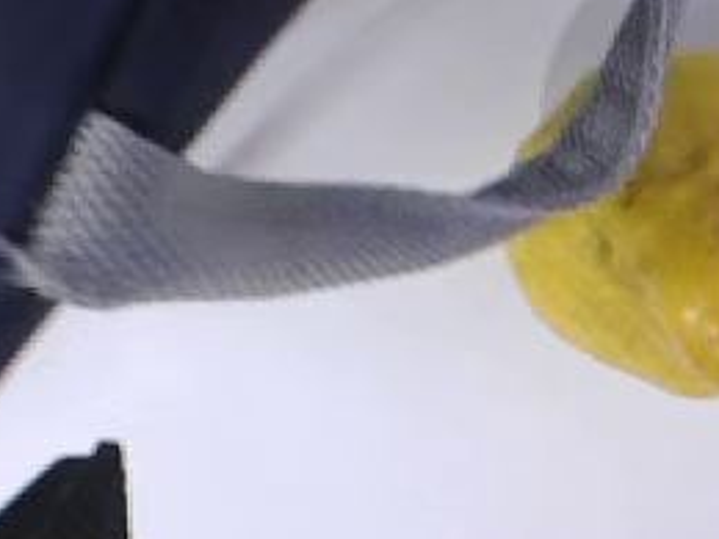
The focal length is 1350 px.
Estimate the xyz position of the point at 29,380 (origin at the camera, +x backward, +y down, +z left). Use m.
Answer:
(-0.367, 0.029, 0.087)

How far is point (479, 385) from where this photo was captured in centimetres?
33.8

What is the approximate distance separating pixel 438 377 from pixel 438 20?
90mm

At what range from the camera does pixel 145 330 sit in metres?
0.36

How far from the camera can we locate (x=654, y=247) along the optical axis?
25.4cm

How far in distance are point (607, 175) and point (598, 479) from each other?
104 millimetres

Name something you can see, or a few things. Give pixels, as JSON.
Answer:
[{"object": "pear", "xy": [709, 228]}, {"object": "grey webbing handle", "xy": [665, 4]}]

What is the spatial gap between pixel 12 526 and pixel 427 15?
0.26 metres

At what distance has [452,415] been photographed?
1.114ft

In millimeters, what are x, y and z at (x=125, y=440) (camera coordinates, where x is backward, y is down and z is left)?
(-361, 45, 61)

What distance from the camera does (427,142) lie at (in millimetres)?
342

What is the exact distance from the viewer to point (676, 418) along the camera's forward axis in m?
0.33

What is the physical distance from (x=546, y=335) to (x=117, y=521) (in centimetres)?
22.3

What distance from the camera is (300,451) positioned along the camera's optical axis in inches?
13.79

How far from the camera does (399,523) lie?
344 mm
